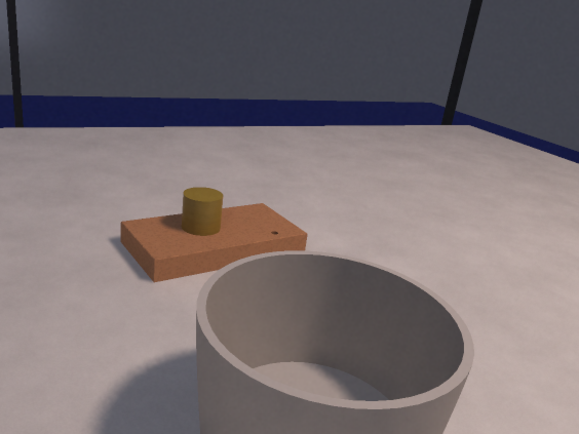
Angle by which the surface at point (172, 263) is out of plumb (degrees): 1 degree
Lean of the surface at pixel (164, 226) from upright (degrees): 90 degrees
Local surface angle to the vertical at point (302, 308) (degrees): 5 degrees
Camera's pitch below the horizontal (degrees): 22 degrees
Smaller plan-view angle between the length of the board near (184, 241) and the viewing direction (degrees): 52 degrees
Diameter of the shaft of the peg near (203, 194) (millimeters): 32 mm
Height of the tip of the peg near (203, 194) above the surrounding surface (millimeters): 29 mm
